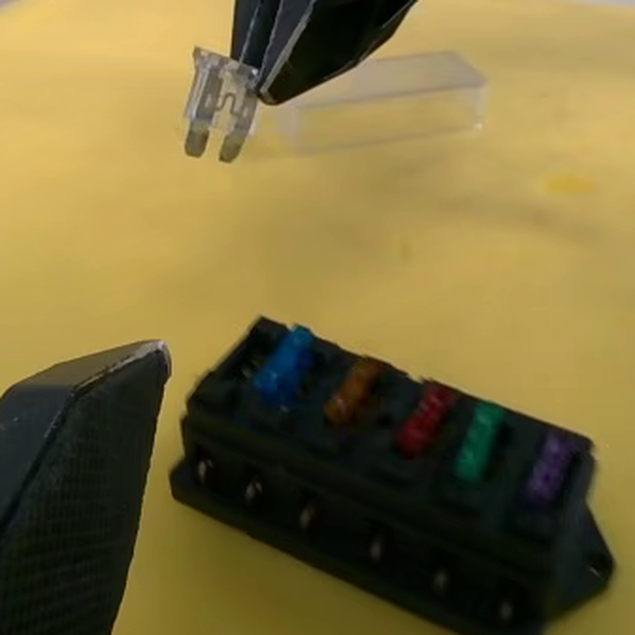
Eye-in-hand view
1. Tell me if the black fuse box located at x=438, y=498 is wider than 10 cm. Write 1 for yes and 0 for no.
0
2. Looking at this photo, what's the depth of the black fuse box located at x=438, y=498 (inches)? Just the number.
5.9
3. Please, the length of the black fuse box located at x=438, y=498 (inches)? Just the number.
4.0
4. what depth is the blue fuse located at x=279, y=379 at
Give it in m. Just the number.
0.169
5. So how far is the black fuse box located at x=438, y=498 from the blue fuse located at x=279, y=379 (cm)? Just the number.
4.4
